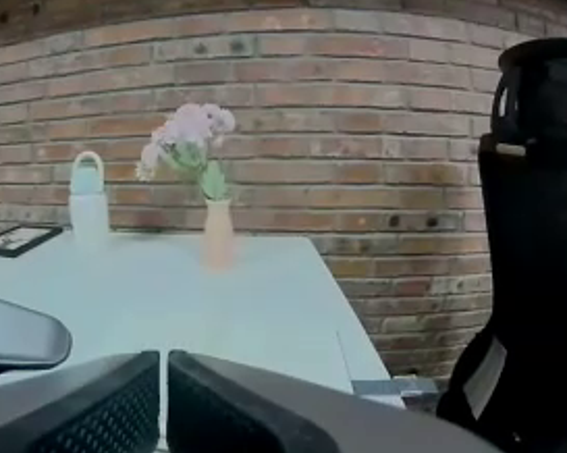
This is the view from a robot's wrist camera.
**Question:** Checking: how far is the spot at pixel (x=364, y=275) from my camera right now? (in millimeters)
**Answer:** 837 mm

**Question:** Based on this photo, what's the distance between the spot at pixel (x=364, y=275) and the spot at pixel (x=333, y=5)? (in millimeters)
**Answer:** 646 mm

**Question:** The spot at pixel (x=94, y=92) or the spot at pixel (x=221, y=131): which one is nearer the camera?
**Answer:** the spot at pixel (x=221, y=131)

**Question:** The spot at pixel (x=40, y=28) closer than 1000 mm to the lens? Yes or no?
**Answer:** yes

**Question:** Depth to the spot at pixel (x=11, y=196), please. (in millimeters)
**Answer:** 649 mm

